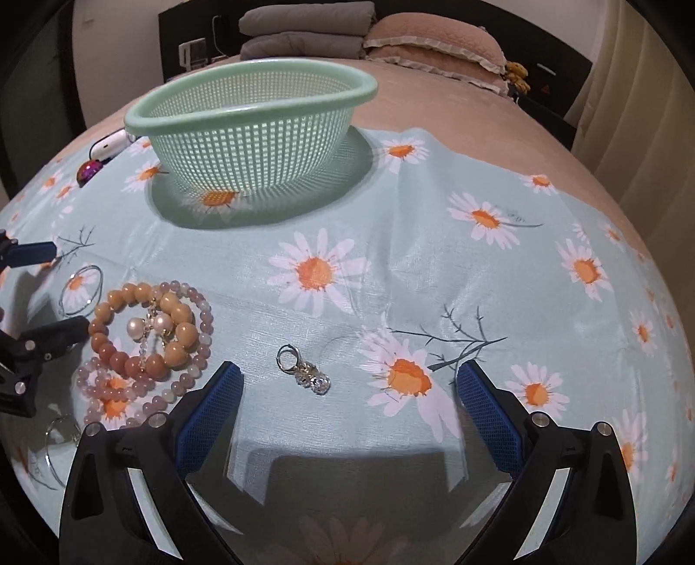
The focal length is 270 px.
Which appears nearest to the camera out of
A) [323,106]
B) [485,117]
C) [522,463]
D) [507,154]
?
[522,463]

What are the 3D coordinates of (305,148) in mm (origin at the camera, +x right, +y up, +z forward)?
(-27, 92, 157)

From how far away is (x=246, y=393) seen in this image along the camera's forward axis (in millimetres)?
104

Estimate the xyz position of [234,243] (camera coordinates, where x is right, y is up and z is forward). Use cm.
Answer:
(-6.8, 2.8, 15.1)

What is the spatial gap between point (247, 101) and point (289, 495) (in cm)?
34.8

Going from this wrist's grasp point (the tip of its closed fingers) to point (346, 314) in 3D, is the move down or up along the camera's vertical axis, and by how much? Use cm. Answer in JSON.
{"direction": "up", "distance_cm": 2.4}

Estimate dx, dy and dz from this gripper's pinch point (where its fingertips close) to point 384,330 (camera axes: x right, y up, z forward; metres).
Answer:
(0.018, 0.016, 0.000)

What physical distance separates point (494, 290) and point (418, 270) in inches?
1.97

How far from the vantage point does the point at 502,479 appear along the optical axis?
82mm

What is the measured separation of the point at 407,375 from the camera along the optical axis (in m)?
0.117

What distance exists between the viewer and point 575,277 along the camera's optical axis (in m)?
0.152

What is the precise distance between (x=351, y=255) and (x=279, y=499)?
0.129 metres

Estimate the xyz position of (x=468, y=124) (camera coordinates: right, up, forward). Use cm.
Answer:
(20.0, 26.7, 34.2)

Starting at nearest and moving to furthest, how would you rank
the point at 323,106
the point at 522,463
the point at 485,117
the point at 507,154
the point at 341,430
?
1. the point at 522,463
2. the point at 341,430
3. the point at 323,106
4. the point at 507,154
5. the point at 485,117

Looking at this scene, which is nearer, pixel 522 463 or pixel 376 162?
pixel 522 463

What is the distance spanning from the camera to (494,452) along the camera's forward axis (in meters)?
0.067

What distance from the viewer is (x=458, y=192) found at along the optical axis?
19.2cm

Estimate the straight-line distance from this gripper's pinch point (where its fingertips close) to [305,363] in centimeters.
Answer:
2.4

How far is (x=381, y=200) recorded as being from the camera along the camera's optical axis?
0.594 feet

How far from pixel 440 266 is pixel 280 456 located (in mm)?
130

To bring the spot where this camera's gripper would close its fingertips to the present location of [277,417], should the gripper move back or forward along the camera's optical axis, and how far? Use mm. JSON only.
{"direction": "back", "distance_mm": 30}

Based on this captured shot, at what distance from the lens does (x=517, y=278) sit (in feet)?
0.491

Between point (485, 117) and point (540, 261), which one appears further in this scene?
point (485, 117)

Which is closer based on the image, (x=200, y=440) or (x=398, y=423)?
(x=200, y=440)

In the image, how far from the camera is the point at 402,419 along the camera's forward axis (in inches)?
4.07

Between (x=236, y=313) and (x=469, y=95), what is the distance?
85.2 centimetres
